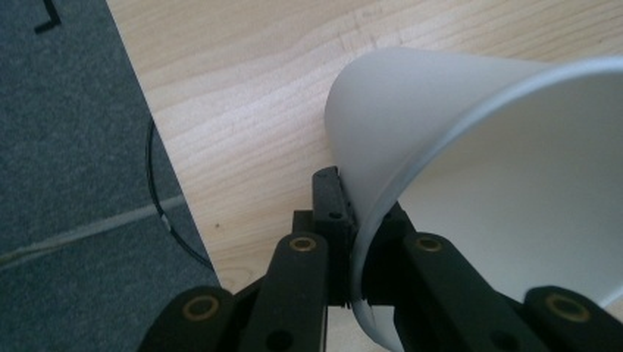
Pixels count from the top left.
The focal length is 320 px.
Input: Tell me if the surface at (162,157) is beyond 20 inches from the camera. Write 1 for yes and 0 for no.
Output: 1
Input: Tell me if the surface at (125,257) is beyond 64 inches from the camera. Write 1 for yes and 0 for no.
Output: 0
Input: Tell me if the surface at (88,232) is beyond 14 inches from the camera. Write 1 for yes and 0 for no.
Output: 1
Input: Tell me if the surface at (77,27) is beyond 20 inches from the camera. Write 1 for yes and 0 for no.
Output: 1
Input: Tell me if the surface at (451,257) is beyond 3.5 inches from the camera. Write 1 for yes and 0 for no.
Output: 0
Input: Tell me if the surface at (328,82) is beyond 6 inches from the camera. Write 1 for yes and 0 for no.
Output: 1
